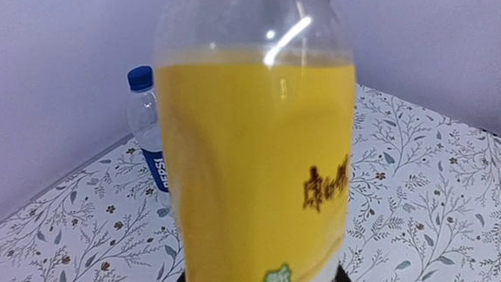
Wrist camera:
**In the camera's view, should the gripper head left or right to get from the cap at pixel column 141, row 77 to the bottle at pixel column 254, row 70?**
right

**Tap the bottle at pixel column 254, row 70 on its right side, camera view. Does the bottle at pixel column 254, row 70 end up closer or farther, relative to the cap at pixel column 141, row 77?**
closer

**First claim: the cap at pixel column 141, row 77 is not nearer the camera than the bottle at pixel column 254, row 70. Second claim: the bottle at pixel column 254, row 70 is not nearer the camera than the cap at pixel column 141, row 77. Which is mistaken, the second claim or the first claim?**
the second claim

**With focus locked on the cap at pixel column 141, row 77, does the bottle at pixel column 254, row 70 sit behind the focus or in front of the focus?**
in front of the focus

